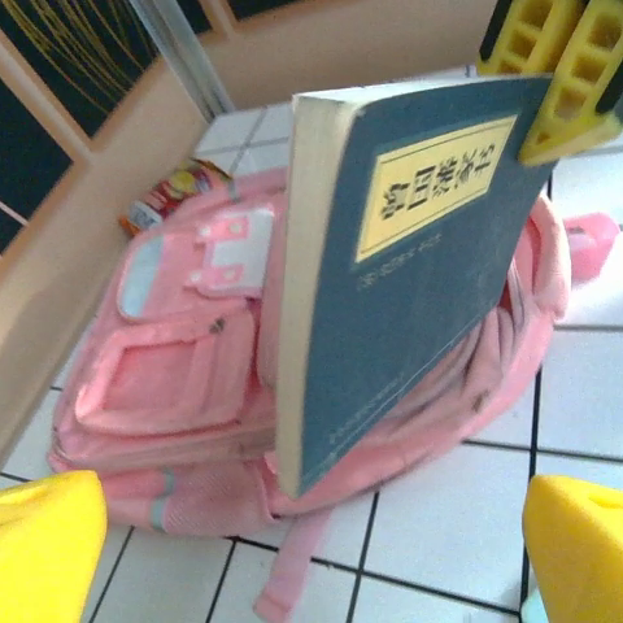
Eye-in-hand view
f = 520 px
Is a rightward sweep from the image centre the one that risks meeting the book at (413, 260)?
=> yes
To lose sight of the book at (413, 260) as quickly as possible by panning, which way should the camera go, left or right?
=> left
